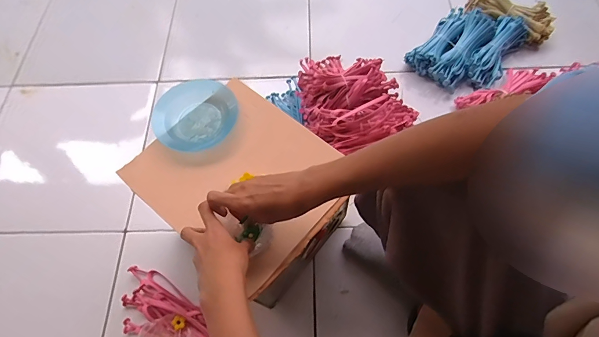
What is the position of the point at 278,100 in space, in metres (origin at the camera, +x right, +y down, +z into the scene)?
(-0.049, -0.163, 0.836)

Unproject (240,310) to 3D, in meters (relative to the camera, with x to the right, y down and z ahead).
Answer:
(-0.052, 0.126, 0.310)

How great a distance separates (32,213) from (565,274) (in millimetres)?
1072

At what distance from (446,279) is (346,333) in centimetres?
30.8

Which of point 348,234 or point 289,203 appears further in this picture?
point 348,234

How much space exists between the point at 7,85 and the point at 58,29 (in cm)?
19.9

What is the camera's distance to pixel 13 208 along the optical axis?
0.861m

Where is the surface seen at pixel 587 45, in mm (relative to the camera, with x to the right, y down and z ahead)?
(979, -419, 1188)

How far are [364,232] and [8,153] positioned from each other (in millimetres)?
881

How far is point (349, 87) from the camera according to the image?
0.768 meters

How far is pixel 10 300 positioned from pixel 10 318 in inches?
1.42

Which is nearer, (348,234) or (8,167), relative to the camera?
(348,234)

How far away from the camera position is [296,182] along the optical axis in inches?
15.35

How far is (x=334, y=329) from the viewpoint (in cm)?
64.2

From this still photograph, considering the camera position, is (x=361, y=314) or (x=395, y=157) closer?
(x=395, y=157)

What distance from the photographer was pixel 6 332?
688mm

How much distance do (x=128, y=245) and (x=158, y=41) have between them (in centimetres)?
68.4

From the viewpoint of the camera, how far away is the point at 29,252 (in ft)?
2.453

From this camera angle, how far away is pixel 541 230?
33.3 centimetres

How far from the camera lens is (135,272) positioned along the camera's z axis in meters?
0.682

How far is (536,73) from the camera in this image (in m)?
0.791

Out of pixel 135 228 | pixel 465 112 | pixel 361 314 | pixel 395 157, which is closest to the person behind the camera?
pixel 465 112

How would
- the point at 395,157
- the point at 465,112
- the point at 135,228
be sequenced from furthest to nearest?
the point at 135,228 > the point at 395,157 > the point at 465,112
